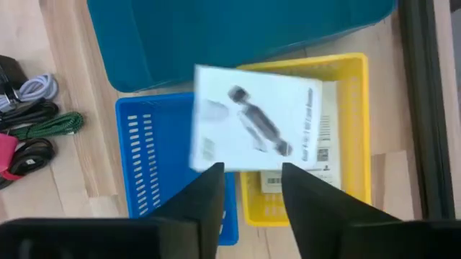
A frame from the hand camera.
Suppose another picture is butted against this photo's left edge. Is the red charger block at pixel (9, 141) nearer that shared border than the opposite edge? yes
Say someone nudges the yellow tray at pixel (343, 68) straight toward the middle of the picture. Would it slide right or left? left
